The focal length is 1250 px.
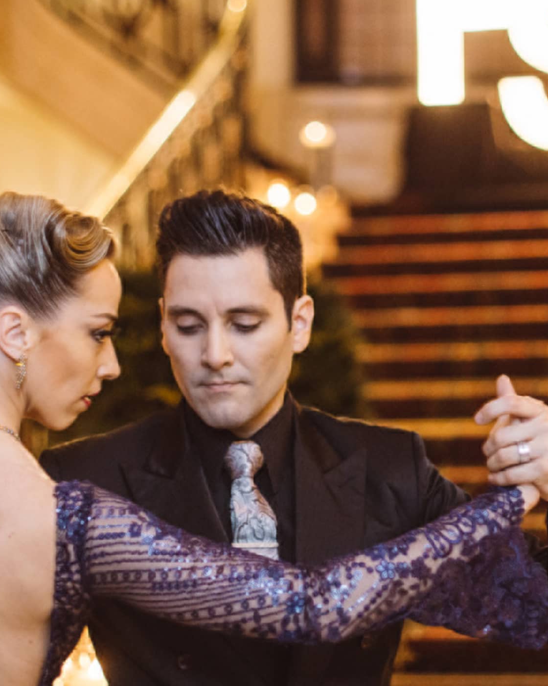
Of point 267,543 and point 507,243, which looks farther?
point 507,243

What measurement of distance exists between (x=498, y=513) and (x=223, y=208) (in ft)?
2.21

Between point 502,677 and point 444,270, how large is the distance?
12.1 ft

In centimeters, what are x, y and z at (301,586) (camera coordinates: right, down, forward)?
(4, 35, 179)

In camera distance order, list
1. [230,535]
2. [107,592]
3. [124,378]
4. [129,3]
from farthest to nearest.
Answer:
[129,3] → [124,378] → [230,535] → [107,592]

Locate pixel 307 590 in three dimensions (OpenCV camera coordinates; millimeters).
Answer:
(48, 353, 1794)

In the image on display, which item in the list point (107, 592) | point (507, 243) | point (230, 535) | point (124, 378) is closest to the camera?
point (107, 592)

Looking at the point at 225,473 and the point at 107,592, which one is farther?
the point at 225,473

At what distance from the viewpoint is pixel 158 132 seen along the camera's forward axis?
721cm

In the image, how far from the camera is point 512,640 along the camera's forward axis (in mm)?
2062

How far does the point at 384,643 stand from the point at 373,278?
6.46 metres

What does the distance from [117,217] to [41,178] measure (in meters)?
4.82

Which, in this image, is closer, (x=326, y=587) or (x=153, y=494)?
(x=326, y=587)

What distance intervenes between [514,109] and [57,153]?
6204mm

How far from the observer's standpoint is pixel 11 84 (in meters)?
8.75

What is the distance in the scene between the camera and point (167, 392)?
181 inches

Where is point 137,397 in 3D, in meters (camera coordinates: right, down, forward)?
(-0.51, 0.21, 4.70)

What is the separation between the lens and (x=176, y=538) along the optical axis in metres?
1.79

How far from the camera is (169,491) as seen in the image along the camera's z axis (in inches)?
84.5

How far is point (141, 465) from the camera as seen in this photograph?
2202 mm

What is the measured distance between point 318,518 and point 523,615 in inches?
14.5

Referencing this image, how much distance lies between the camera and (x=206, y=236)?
2.09 m

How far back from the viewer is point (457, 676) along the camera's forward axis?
17.7 feet
